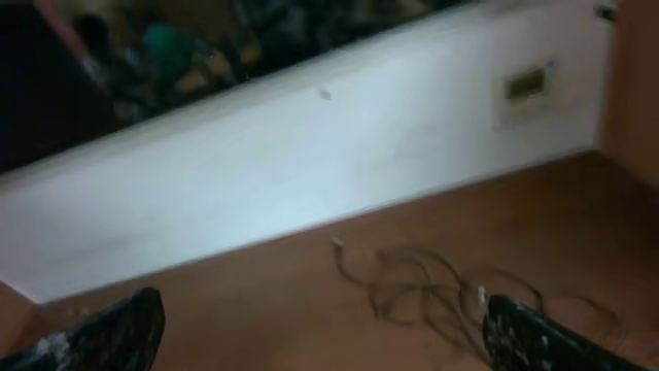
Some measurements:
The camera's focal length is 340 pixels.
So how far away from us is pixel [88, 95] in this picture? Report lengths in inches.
28.6 inches
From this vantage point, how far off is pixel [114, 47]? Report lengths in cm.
68.1 centimeters
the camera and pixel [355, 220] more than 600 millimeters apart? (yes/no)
yes
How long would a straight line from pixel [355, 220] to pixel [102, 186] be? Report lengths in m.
0.621 meters
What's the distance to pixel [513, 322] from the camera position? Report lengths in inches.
3.2 inches
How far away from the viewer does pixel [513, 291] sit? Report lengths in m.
0.583 meters
